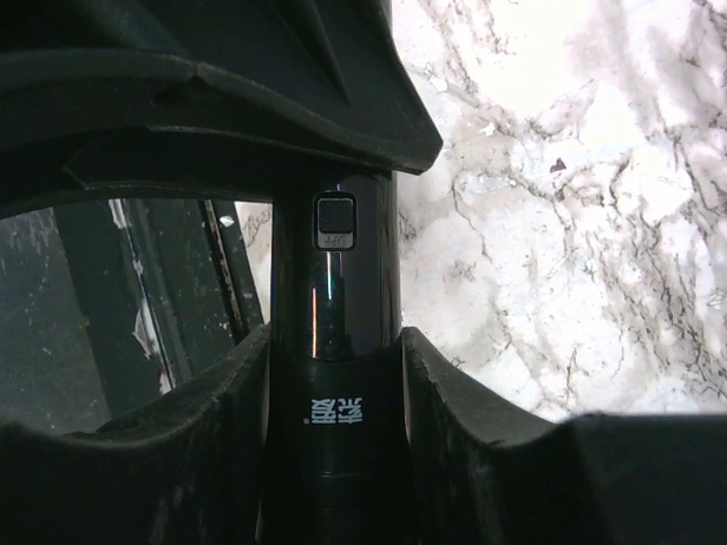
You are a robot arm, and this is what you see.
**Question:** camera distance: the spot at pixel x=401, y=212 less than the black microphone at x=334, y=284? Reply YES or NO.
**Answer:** NO

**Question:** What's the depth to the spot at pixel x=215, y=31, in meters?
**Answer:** 0.080 m

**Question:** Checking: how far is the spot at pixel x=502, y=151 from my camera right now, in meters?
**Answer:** 0.277 m

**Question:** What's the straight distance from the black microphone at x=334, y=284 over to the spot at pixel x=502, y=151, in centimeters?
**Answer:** 20.0 cm

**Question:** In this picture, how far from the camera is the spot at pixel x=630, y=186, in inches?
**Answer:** 10.3 in

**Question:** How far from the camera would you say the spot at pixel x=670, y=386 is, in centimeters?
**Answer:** 26.8 cm

